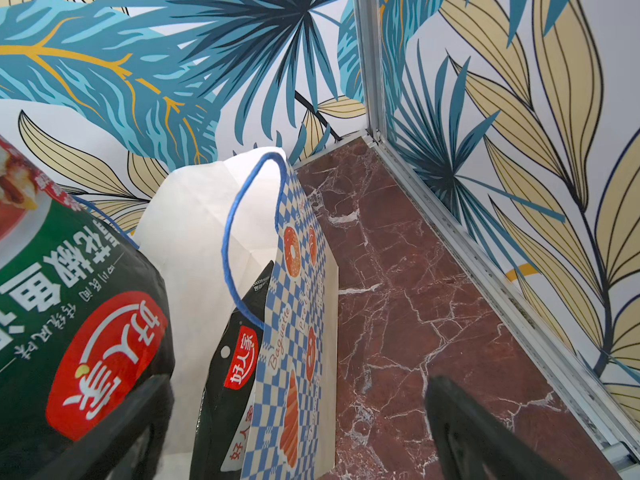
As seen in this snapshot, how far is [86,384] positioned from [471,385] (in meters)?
0.43

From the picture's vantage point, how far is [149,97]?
481mm

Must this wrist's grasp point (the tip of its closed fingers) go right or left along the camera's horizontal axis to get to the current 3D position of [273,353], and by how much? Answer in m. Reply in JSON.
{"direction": "left", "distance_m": 0.027}

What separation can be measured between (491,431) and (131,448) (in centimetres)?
9.6

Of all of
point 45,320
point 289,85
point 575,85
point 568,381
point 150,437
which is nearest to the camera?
point 150,437

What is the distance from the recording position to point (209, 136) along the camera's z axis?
574 mm

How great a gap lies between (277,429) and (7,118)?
0.65 m

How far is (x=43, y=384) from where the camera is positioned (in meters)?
0.12

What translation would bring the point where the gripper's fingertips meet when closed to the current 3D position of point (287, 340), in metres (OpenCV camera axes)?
(-0.020, 0.026, 0.121)

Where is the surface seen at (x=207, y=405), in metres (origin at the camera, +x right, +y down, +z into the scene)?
(-0.093, 0.126, 0.215)

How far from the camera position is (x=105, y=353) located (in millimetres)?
145

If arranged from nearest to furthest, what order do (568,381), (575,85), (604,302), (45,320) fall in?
(45,320)
(575,85)
(604,302)
(568,381)

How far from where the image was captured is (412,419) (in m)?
0.38

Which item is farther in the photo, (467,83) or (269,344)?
(467,83)

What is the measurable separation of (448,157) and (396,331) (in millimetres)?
292

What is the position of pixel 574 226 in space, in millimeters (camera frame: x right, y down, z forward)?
(277, -15, 322)

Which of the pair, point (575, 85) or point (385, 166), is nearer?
point (575, 85)

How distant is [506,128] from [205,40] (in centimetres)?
48.7

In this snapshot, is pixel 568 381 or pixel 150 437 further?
pixel 568 381

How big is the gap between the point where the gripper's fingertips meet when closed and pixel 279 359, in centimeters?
11.5

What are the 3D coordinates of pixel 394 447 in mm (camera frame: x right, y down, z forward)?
(96, 256, 372)

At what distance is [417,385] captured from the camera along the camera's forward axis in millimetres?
400

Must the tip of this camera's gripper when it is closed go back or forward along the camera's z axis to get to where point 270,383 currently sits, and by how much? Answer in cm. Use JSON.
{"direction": "forward", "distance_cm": 9.2}

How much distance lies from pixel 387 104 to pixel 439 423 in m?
0.65

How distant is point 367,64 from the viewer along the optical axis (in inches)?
22.61

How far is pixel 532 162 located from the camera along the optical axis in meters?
0.33

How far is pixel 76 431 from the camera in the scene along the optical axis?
132mm
